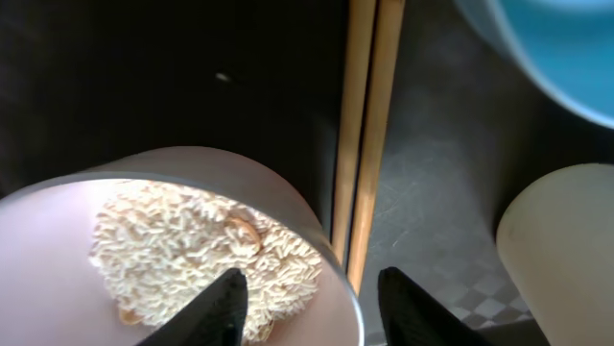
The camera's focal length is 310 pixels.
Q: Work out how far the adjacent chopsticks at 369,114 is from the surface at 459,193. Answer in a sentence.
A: The real-world distance between the adjacent chopsticks at 369,114 and the surface at 459,193 is approximately 53 mm.
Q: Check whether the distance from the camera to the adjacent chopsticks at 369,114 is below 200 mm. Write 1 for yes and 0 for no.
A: 1
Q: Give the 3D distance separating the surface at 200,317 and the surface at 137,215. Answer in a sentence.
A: The direct distance between the surface at 200,317 and the surface at 137,215 works out to 75 mm.
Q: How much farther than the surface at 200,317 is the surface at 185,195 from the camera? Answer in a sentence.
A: Relative to the surface at 200,317, the surface at 185,195 is further back by 55 mm.
